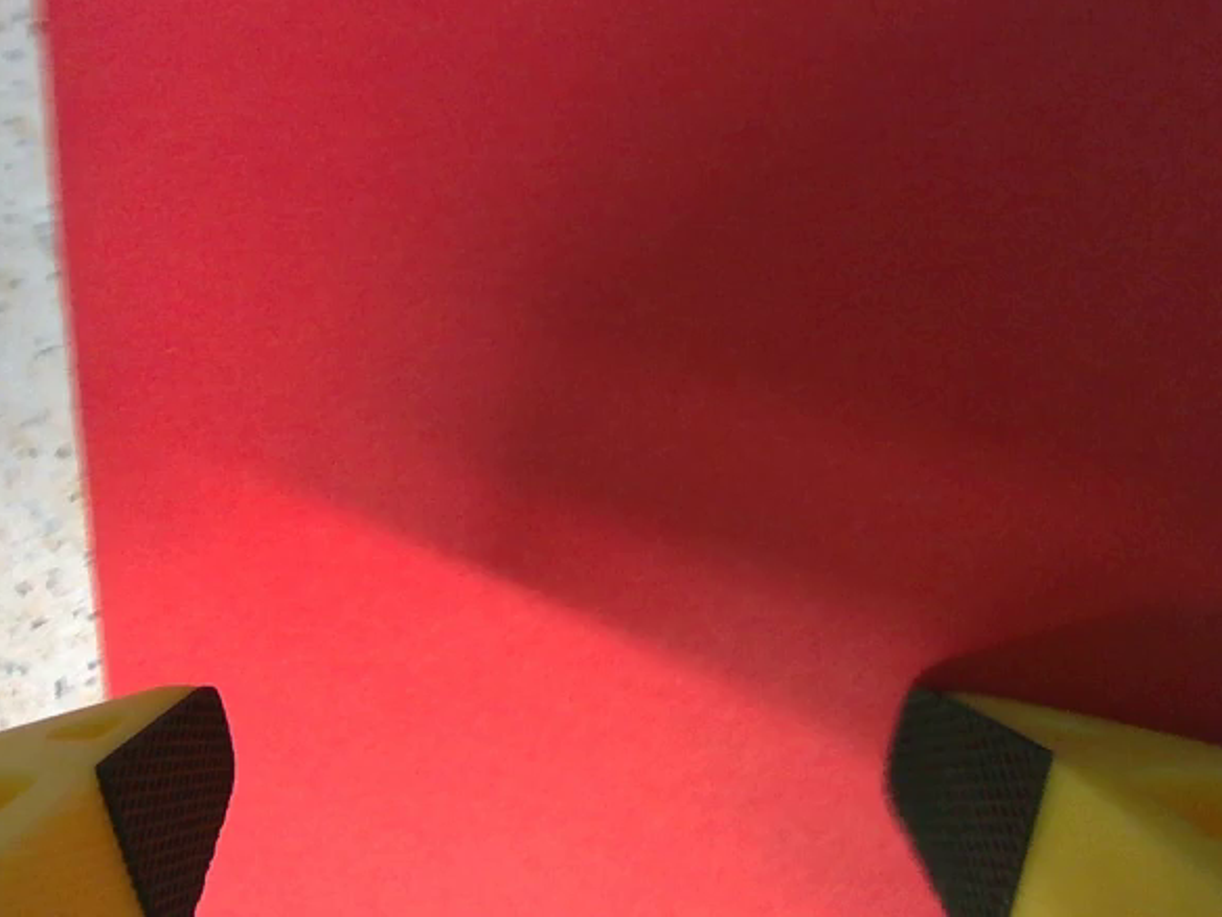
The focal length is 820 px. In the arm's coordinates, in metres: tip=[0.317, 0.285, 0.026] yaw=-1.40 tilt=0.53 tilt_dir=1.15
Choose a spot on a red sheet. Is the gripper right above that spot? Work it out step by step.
Red sheet: pixel (637, 336)
Where the gripper would land: (622, 670)
Offset right in the picture ≈ 0.002 m
Offset up in the picture ≈ 0.043 m
Picture right, in the arm's axes = (cos(yaw), sin(yaw)) = (cos(-1.40), sin(-1.40)) = (0.170, -0.985)
Picture up, in the arm's axes = (-sin(yaw), cos(yaw)) = (0.985, 0.170)
Move = offset right · picture right + offset up · picture up = 0.002 · (0.170, -0.985) + 0.043 · (0.985, 0.170) = (0.043, 0.005) m
New position = tip + move = (0.317, 0.285) + (0.043, 0.005) = (0.360, 0.290) m
Length of the move = √(0.043² + 0.005²) = 0.043 m
Lined up (within 0.02 m)? 0.043 ≥ 0.02, so no
